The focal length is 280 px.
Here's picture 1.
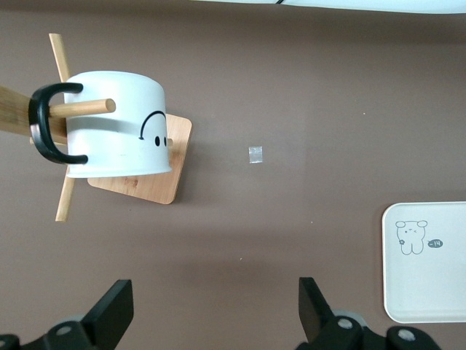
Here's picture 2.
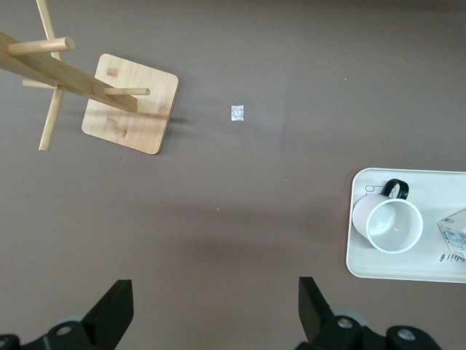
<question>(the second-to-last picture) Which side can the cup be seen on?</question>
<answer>left</answer>
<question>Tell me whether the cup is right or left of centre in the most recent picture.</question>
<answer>right</answer>
